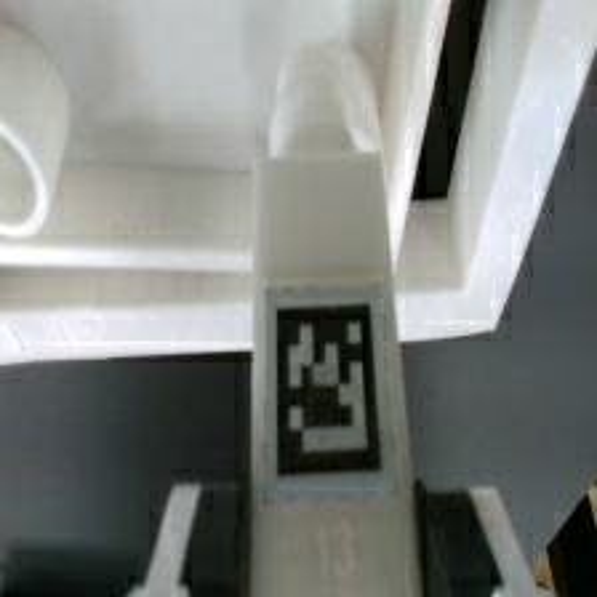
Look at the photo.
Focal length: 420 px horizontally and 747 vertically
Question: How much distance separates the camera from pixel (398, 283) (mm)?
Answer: 174

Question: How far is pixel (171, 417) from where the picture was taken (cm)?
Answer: 27.2

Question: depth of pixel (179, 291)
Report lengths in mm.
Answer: 172

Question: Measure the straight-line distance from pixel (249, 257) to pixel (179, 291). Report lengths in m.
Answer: 0.033

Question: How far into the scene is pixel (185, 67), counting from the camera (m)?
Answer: 0.151

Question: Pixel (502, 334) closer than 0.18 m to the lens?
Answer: No

